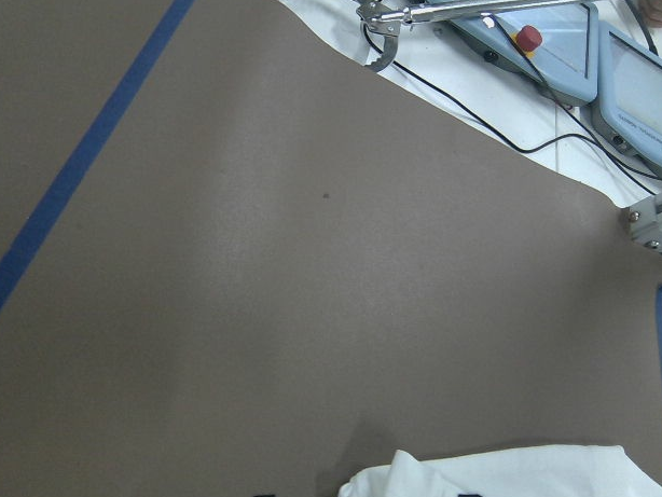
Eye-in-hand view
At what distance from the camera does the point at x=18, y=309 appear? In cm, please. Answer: About 20.0 cm
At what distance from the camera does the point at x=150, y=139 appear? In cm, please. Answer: About 25.6 cm
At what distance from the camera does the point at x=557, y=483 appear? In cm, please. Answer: About 27.6 cm
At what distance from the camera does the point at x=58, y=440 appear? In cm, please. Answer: About 18.8 cm
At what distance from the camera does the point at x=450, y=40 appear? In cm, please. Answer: About 59.2 cm
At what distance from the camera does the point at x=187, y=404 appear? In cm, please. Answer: About 21.3 cm
